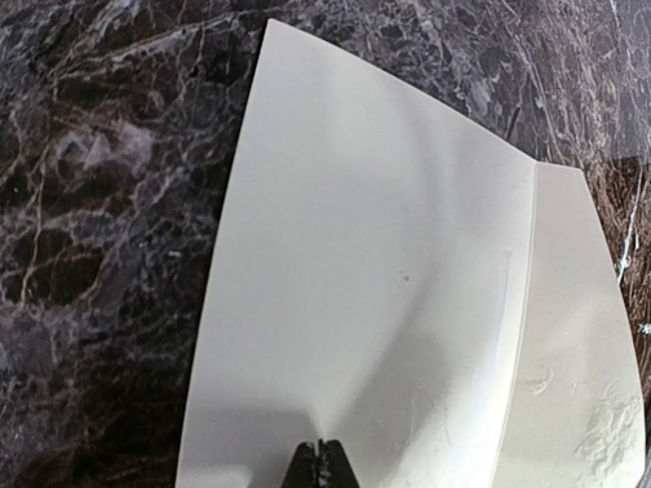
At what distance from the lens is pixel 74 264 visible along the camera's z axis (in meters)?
0.074

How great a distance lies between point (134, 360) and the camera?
0.260ft

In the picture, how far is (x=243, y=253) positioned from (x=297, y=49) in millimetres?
50

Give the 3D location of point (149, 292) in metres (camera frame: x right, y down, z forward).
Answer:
(-0.034, 0.010, 0.081)

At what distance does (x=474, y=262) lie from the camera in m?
0.128

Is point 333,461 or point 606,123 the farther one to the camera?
point 606,123

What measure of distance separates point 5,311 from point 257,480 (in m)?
0.065

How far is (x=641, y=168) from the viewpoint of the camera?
223mm

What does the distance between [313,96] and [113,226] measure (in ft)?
0.177

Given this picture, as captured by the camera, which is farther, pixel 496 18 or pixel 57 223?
pixel 496 18

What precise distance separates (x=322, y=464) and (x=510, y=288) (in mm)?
88

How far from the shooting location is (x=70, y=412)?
72 mm

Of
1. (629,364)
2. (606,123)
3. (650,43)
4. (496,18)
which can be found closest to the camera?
(629,364)

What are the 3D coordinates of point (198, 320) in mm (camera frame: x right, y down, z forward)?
(-26, 16, 86)

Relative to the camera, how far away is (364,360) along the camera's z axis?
0.106 metres

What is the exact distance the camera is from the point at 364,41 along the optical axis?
0.110 m

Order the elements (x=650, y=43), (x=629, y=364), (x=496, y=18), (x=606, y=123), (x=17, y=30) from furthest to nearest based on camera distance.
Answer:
(x=650, y=43) > (x=606, y=123) > (x=496, y=18) > (x=629, y=364) > (x=17, y=30)

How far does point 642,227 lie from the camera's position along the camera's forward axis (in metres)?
0.219

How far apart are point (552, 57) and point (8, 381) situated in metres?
0.217

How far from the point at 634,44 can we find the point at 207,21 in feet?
1.016

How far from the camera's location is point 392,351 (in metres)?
0.111

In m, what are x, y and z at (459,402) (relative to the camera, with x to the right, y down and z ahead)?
(0.041, 0.048, 0.125)

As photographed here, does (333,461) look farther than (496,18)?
No
